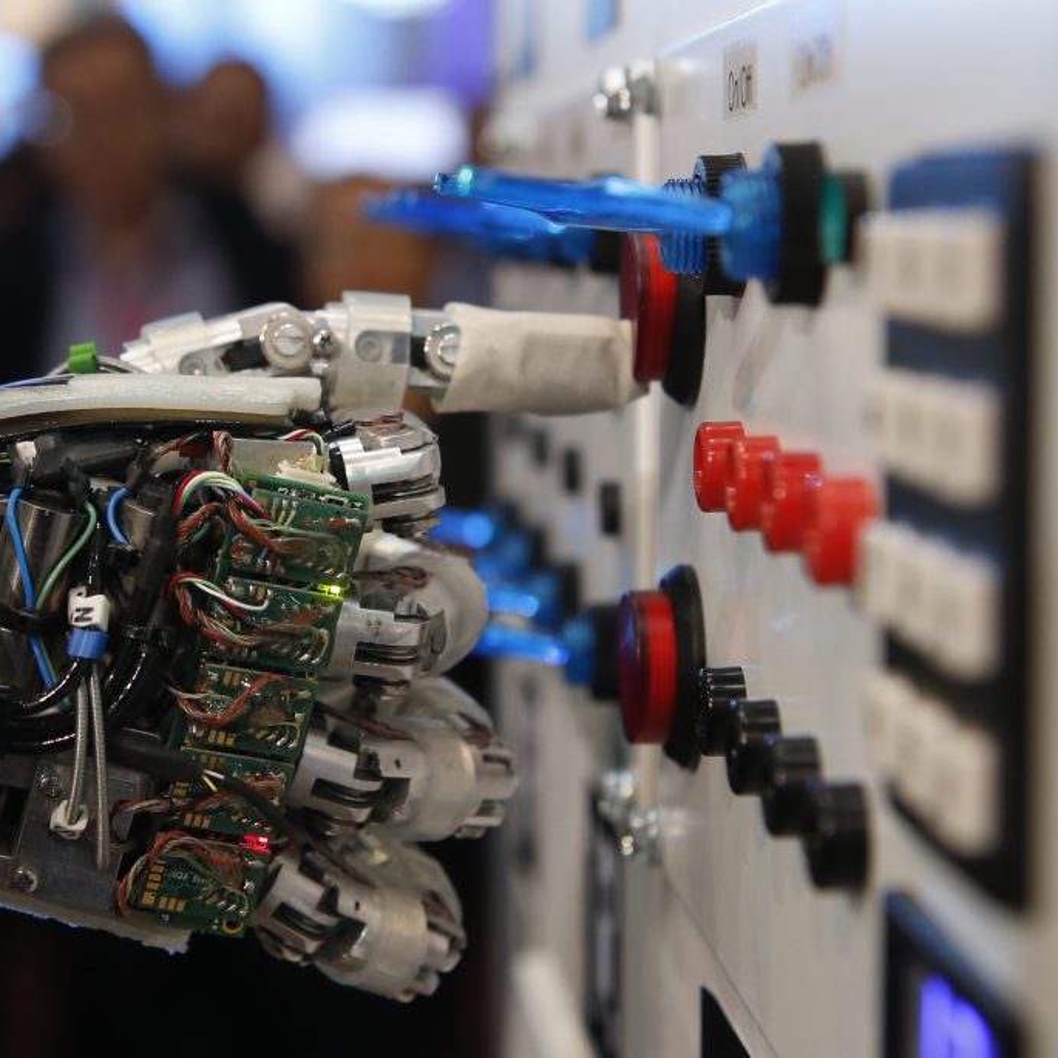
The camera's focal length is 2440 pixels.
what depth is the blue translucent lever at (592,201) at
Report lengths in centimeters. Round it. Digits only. 41
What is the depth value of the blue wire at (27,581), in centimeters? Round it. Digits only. 45
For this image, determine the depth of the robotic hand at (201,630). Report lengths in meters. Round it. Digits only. 0.45
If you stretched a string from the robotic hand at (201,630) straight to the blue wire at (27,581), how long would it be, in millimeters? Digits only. 34
